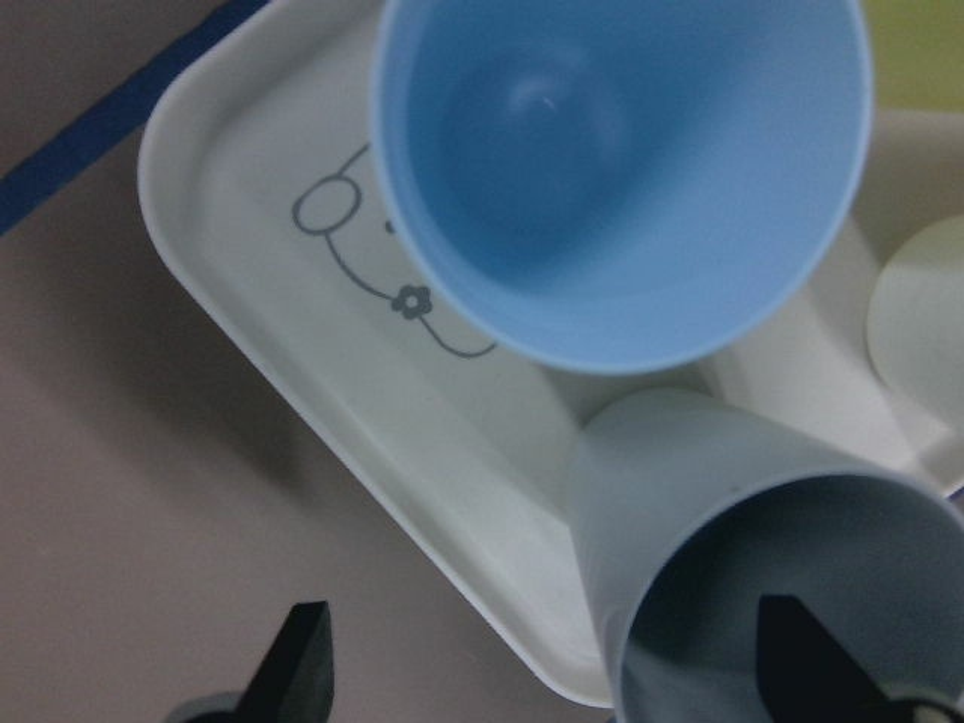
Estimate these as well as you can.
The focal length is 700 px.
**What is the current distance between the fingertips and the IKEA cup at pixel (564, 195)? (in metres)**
The gap is 0.10 m.

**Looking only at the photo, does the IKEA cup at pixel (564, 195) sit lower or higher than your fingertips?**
In the photo, the IKEA cup at pixel (564, 195) appears higher than the fingertips.

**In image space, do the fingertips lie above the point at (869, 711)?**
Yes.

